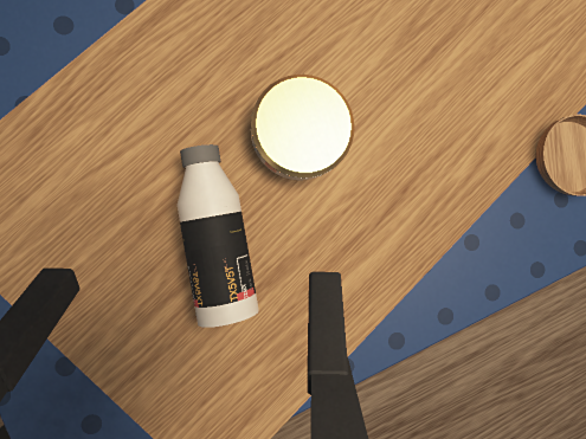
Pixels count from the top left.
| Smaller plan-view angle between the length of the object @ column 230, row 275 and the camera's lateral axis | 80 deg |
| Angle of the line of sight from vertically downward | 6 deg |
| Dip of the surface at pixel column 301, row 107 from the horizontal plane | 0 deg |
